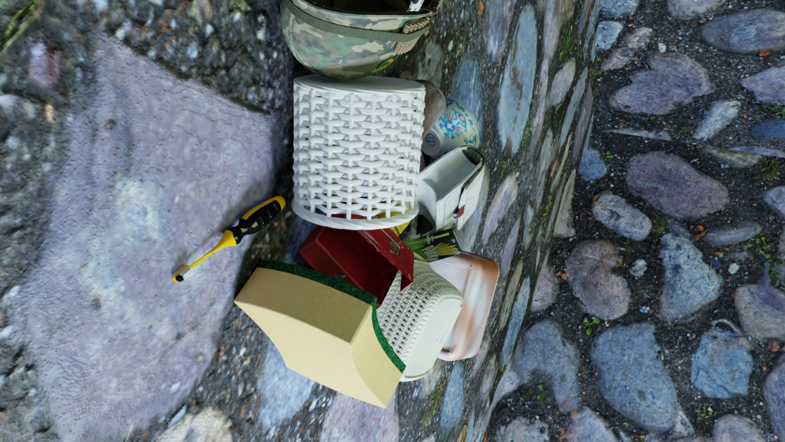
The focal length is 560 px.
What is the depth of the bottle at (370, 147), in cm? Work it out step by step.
Edges: (366, 107), (372, 198)
Physical size across the line of sight ≈ 16.3 cm
Apparent size = √((372 − 366)² + (198 − 107)²) = 91 px
Distance from the camera = focal length × physical size / apparent size = 560 × 16.3 / 91 = 100.3 cm
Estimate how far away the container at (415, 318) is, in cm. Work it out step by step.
Edges: (454, 286), (400, 380)
Physical size across the line of sight ≈ 22.1 cm
Apparent size = √((454 − 400)² + (380 − 286)²) = 108 px
Distance from the camera = focal length × physical size / apparent size = 560 × 22.1 / 108 = 114.6 cm
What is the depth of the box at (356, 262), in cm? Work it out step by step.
Edges: (316, 226), (412, 283)
Physical size across the line of sight ≈ 18.0 cm
Apparent size = √((412 − 316)² + (283 − 226)²) = 112 px
Distance from the camera = focal length × physical size / apparent size = 560 × 18.0 / 112 = 90.0 cm
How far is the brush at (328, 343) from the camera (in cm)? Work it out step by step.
Edges: (236, 295), (402, 374)
Physical size across the line of sight ≈ 27.6 cm
Apparent size = √((402 − 236)² + (374 − 295)²) = 184 px
Distance from the camera = focal length × physical size / apparent size = 560 × 27.6 / 184 = 84.0 cm
